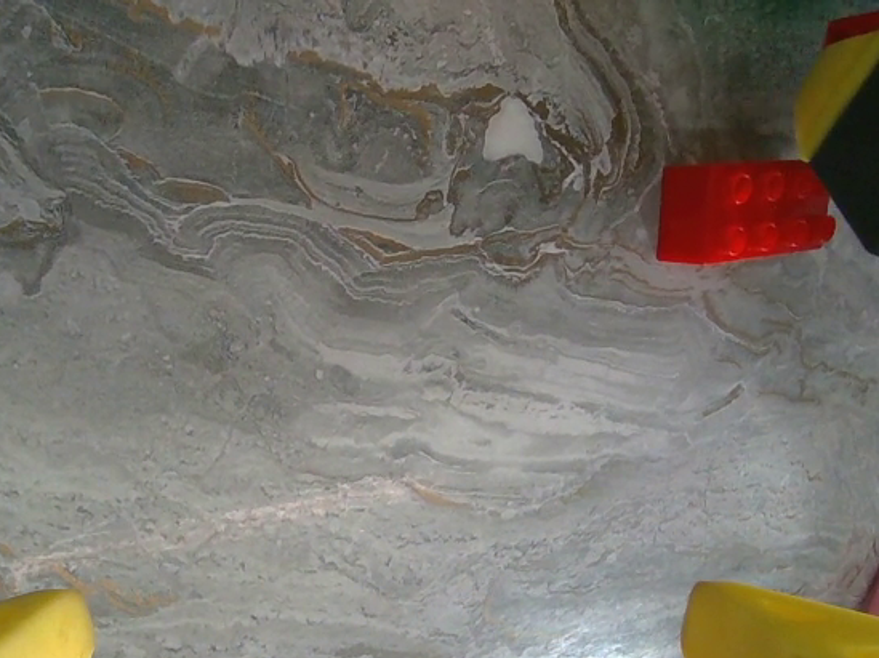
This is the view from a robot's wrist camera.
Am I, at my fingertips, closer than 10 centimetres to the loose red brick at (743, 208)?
No.
